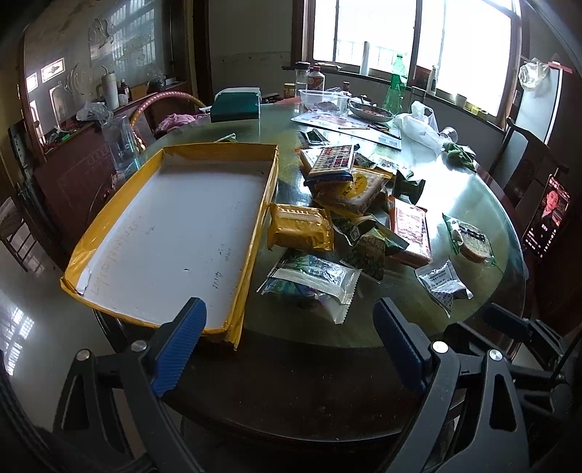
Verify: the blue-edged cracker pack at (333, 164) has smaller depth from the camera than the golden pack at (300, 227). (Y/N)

N

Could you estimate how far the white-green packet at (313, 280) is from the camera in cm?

20.3 cm

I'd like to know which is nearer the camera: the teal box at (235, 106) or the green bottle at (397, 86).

the teal box

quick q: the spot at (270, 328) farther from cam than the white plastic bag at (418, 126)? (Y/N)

N

